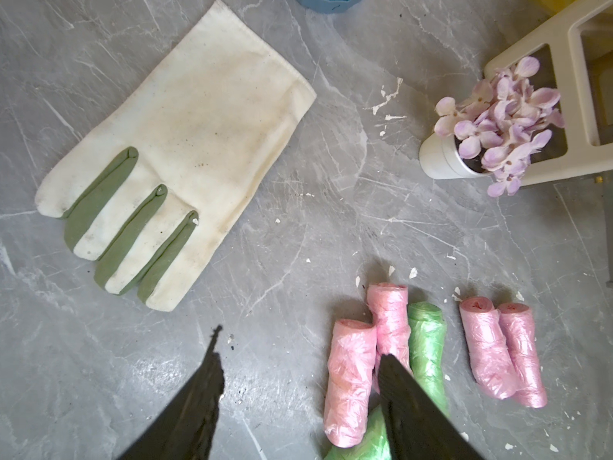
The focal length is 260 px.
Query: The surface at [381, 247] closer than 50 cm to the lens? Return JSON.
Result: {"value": true}
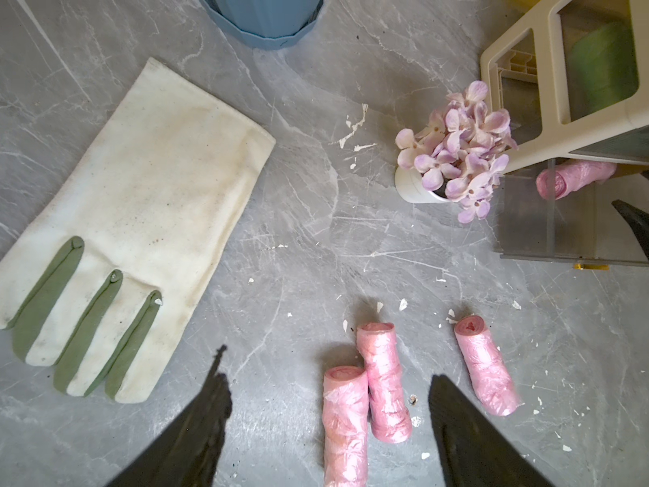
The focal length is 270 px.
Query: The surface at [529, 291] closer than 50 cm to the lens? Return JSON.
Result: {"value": true}
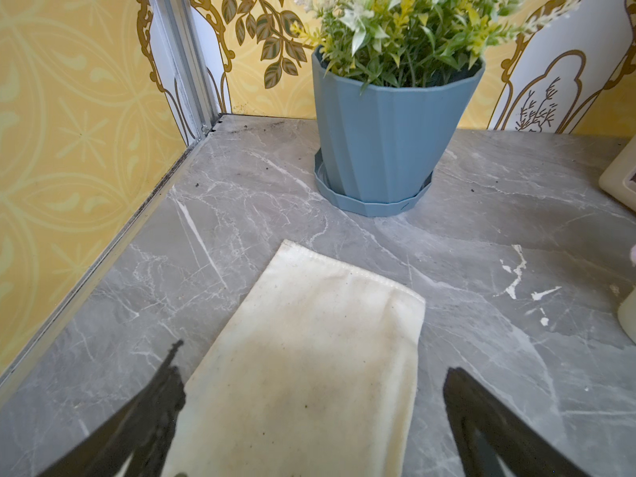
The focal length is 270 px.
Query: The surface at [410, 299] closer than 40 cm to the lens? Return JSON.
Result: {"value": true}
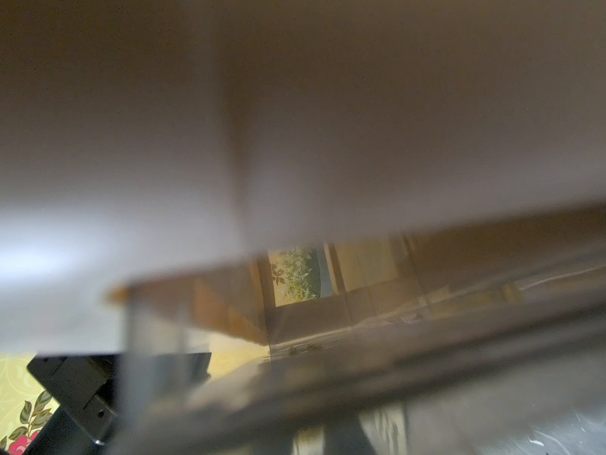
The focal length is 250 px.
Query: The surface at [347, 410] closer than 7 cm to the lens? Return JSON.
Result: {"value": false}
